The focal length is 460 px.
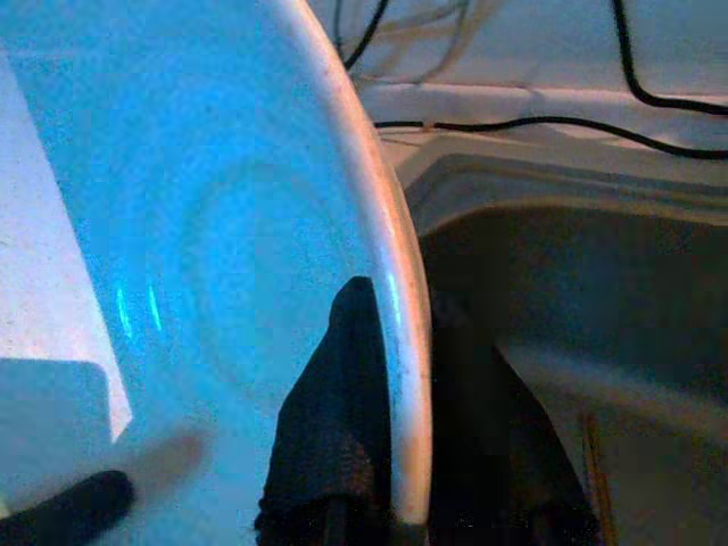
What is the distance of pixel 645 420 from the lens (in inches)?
14.51

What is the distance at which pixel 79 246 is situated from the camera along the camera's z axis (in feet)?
0.486

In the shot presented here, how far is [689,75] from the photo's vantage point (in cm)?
31.7

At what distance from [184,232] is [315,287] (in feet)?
0.165

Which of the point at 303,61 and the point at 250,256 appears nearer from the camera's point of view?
the point at 303,61

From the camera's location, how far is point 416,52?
1.382 ft

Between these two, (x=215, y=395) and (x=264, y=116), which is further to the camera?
(x=215, y=395)

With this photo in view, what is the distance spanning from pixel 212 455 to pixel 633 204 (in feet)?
1.028

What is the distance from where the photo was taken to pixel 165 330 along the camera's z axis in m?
0.151

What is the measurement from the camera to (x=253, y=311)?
0.137 meters

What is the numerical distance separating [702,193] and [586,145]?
0.095 m

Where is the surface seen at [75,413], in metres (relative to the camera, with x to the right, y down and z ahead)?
(-0.092, 0.048, 0.146)

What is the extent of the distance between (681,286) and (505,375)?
32.9 centimetres

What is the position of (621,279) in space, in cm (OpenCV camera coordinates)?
(19.6, 1.0, 34.2)

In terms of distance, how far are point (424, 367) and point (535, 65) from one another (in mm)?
386

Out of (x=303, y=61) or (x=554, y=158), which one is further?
(x=554, y=158)

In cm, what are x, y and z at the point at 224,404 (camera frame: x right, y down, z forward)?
(-4.4, 4.4, 14.5)

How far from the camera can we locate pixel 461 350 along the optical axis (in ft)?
0.222

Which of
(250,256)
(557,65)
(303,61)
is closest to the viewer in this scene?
(303,61)

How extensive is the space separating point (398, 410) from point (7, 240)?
0.474ft

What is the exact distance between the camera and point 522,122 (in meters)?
0.403

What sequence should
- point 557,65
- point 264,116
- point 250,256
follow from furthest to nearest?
1. point 557,65
2. point 250,256
3. point 264,116

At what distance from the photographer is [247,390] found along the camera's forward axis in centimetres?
14.2
